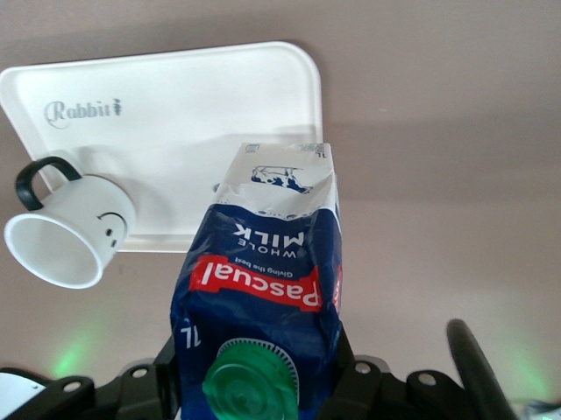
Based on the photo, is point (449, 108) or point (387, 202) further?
point (387, 202)

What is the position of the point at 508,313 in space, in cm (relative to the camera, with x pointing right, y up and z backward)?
(28.2, -12.8, -41.9)

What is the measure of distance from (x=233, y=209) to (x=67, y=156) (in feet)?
0.917

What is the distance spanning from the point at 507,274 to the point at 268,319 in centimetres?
37.0

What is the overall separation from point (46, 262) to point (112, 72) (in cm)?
20.9

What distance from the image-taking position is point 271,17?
269mm

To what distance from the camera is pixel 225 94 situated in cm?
30.5

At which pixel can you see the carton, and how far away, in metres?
(263, 289), 0.137 metres

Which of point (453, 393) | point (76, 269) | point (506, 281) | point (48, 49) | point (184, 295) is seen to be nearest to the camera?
point (453, 393)

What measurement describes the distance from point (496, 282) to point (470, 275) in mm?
33

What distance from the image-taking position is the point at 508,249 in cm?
36.6

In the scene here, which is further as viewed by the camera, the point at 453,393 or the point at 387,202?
the point at 387,202

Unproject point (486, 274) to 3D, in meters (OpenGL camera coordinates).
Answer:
(0.236, -0.073, -0.389)

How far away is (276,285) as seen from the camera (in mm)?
139

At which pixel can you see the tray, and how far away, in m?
[175,114], 0.323 m

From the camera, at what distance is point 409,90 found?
28.7 cm

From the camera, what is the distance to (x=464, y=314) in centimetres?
43.0

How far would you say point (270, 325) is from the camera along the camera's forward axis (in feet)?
0.406

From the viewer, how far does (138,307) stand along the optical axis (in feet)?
1.673
